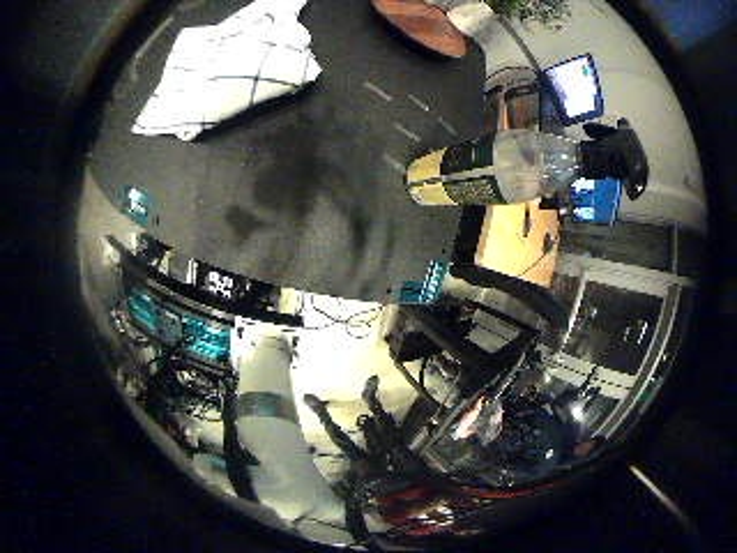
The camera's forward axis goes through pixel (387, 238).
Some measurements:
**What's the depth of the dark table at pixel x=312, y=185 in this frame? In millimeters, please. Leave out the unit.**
201

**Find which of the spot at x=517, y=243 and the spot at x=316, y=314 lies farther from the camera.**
spot at x=316, y=314

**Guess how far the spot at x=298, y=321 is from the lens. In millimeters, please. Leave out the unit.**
299

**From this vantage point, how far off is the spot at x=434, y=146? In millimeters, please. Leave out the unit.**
287

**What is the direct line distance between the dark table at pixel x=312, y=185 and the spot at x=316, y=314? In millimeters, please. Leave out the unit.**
1132

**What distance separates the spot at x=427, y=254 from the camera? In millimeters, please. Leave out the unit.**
305

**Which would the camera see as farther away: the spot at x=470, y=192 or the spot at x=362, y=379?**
spot at x=362, y=379

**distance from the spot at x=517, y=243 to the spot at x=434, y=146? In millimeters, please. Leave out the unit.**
480

